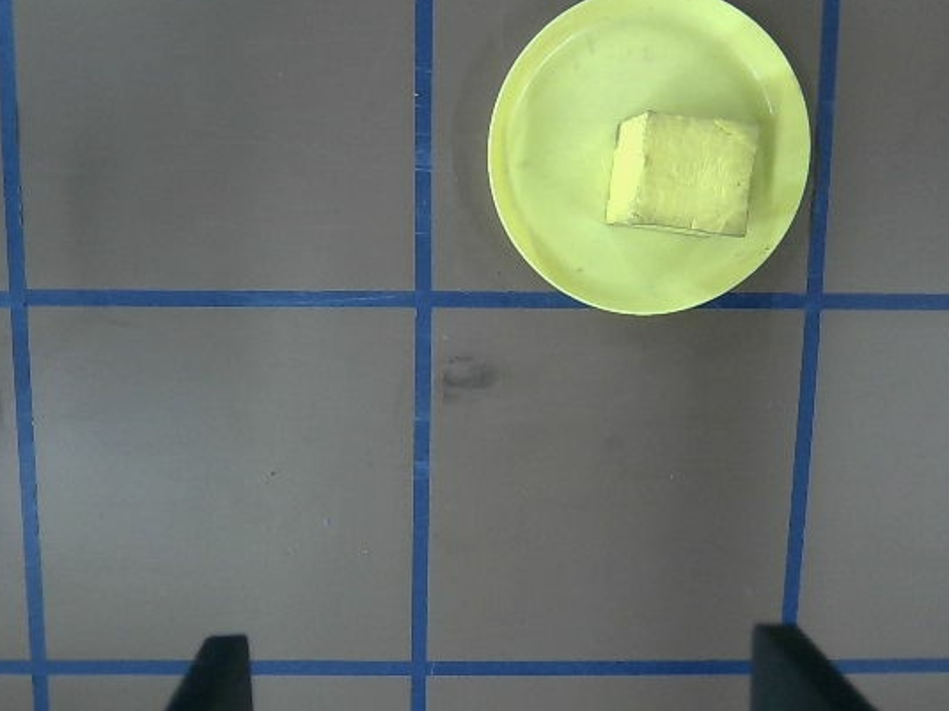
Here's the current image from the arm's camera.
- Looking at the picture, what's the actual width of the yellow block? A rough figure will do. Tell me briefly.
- Close to 8 centimetres.
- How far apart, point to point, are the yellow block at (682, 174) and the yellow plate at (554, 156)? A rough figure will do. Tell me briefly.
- Around 8 centimetres, point to point.
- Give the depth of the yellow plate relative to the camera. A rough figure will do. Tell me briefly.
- 48 centimetres from the camera.
